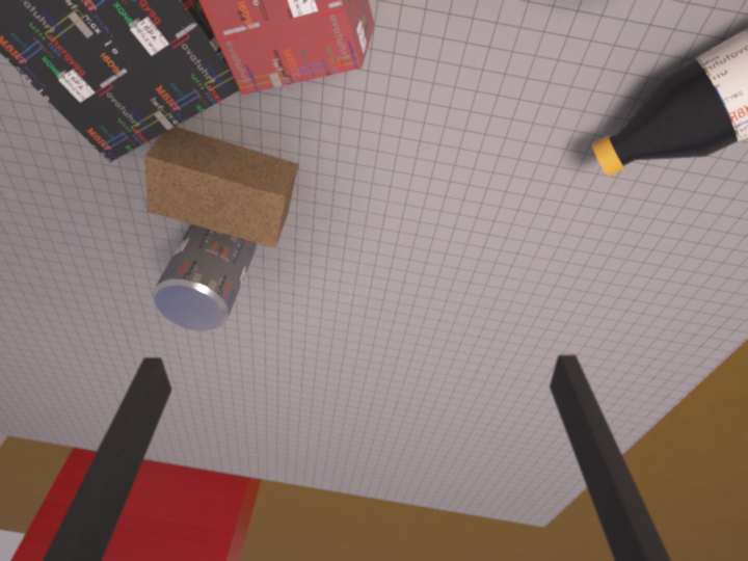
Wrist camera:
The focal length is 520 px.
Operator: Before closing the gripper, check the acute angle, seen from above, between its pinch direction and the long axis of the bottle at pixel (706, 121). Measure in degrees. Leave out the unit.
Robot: 40
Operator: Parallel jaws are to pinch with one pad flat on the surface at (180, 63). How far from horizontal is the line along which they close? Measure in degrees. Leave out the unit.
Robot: 90
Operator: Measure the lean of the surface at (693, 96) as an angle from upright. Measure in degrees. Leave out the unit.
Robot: 38
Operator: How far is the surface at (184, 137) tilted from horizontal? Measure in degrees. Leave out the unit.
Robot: 90
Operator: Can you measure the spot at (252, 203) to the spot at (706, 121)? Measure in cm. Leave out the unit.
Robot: 36
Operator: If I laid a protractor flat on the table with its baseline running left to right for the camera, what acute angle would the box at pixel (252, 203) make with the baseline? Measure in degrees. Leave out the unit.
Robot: 16
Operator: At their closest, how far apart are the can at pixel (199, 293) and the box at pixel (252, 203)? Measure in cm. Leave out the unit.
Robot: 2
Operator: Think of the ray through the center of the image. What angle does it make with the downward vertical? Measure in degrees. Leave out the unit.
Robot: 46
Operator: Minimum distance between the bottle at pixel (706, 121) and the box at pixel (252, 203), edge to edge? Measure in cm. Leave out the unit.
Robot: 26
